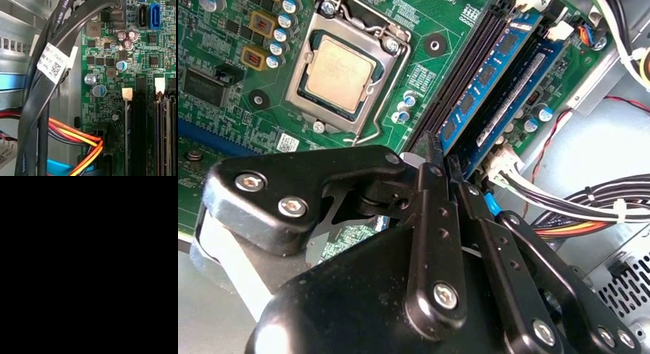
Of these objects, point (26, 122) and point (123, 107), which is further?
point (123, 107)

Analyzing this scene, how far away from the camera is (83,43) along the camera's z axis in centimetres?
18.1

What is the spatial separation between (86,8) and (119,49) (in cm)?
5.6

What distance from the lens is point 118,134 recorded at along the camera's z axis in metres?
0.18

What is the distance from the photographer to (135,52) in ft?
0.58

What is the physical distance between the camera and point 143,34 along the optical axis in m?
0.17

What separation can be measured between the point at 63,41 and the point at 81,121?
7.9 cm

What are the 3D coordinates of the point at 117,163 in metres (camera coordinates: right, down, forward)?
(0.021, 0.051, 0.182)

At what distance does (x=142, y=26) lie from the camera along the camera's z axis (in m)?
0.17

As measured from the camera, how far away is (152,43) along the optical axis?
0.567 feet

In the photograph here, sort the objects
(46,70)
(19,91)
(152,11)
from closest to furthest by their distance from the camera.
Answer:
(46,70)
(19,91)
(152,11)

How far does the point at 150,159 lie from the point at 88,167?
0.04 metres

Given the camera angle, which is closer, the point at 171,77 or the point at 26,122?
the point at 26,122

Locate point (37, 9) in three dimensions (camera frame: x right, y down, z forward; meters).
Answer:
(-0.031, -0.048, 0.163)

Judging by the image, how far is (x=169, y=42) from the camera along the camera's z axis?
0.17m

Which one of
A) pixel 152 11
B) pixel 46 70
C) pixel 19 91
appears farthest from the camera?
pixel 152 11

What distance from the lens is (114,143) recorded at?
0.595 feet

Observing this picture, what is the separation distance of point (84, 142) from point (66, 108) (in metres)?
0.04

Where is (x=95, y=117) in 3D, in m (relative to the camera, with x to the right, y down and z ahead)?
(0.005, 0.020, 0.183)

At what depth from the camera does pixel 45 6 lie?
0.18m

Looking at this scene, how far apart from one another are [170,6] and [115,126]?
0.298ft

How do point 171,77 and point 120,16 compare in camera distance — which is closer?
point 120,16
